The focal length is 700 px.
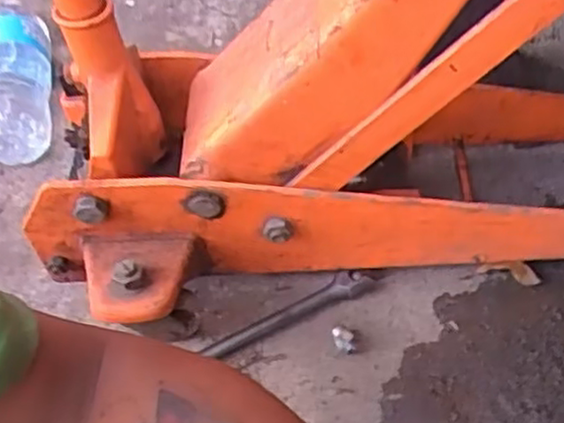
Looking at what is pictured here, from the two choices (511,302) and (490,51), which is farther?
(511,302)

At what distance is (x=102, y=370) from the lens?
0.31 m

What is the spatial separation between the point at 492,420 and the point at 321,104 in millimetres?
322

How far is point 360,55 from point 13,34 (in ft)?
1.73

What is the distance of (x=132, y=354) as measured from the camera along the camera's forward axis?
32.1cm

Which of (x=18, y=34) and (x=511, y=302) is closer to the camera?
(x=511, y=302)

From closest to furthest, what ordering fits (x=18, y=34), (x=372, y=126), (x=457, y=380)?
(x=372, y=126) < (x=457, y=380) < (x=18, y=34)

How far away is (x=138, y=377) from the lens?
30.8 cm

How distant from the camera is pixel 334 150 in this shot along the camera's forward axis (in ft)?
1.94

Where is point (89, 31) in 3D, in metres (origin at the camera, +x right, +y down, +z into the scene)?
(-0.145, -0.139, 0.587)

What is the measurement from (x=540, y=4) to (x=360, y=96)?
5.88 inches

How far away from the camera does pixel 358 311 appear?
0.68 meters

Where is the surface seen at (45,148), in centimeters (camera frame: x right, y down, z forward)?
(-25.9, -6.9, 84.3)

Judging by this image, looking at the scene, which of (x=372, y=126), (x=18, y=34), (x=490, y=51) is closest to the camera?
(x=490, y=51)

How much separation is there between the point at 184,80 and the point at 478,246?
33.0 cm

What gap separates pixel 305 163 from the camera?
1.990 feet

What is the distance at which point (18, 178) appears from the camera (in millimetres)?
841

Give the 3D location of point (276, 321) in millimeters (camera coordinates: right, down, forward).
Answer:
(-3, 108, 682)

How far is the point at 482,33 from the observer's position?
499 mm

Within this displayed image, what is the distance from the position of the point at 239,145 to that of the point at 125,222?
125 mm

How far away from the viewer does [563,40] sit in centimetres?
93.8

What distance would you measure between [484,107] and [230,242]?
0.31 m

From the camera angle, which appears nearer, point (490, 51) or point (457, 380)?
point (490, 51)
